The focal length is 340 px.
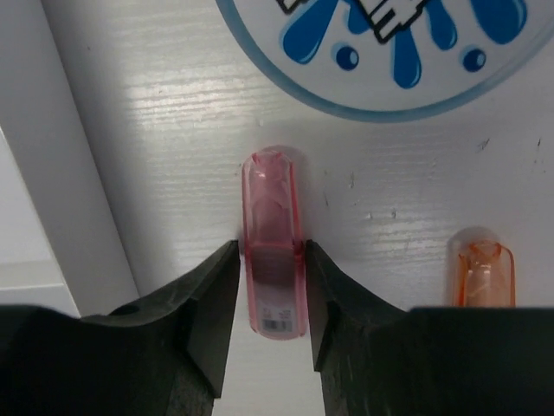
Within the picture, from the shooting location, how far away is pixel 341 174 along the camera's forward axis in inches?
5.37

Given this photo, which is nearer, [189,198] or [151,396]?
[151,396]

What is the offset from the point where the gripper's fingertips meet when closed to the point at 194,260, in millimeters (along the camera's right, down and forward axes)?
(-36, 6, 8)

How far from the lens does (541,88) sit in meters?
0.119

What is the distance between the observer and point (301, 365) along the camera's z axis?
174 millimetres

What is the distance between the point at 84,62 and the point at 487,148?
15.8cm

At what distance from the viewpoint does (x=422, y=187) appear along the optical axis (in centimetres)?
13.5

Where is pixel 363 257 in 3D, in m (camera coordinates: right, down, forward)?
(0.035, 0.023, 0.149)

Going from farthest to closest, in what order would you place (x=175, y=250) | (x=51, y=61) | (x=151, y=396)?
(x=175, y=250), (x=51, y=61), (x=151, y=396)

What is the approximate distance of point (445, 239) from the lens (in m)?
0.142

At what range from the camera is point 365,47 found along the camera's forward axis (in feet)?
0.190

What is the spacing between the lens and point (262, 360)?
0.573 ft

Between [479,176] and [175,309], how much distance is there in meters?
0.121

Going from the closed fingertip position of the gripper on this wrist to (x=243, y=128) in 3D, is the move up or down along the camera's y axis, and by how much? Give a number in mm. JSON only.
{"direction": "up", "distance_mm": 49}

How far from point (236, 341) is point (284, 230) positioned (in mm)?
74

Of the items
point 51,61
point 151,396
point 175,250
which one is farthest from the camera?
point 175,250

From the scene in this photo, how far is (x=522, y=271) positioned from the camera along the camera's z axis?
14.4 cm

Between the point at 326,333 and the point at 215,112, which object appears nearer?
the point at 326,333

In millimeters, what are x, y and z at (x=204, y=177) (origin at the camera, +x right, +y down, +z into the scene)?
(-33, -12, 142)

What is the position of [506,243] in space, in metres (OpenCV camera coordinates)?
(0.093, 0.016, 0.140)

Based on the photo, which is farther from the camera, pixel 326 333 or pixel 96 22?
pixel 96 22

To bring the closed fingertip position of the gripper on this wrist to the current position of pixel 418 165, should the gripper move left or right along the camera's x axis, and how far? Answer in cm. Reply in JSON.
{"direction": "right", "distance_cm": 5.8}

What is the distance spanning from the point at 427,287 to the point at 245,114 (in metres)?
0.108

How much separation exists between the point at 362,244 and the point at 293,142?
0.174 ft

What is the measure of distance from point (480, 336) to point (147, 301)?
7.3 centimetres

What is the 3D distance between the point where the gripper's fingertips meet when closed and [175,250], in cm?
4.5

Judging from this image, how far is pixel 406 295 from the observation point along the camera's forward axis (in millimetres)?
153
